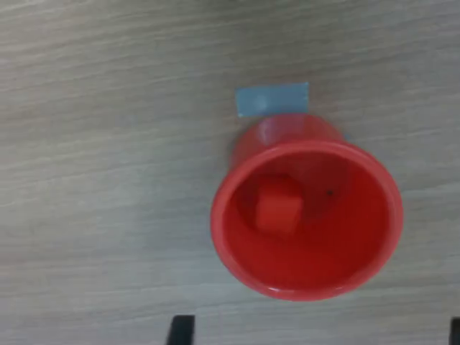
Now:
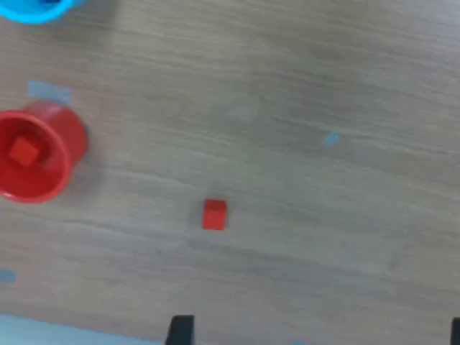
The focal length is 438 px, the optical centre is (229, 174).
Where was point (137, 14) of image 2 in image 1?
out of view
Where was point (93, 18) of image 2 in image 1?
out of view
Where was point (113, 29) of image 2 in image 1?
out of view
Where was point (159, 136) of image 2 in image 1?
out of view
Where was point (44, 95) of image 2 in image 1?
[266, 107]
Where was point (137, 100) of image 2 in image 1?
[431, 58]
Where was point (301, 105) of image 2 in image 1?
out of view
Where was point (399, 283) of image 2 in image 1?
out of view
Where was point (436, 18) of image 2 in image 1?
out of view
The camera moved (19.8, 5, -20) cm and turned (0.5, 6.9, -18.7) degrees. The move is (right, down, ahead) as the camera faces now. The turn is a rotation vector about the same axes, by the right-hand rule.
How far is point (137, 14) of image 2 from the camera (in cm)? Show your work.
In image 1: out of view, so can't triangulate
Depth by eye ≈ 43.6 cm
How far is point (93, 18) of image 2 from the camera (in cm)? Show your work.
In image 1: out of view, so can't triangulate
Depth by eye ≈ 43.9 cm
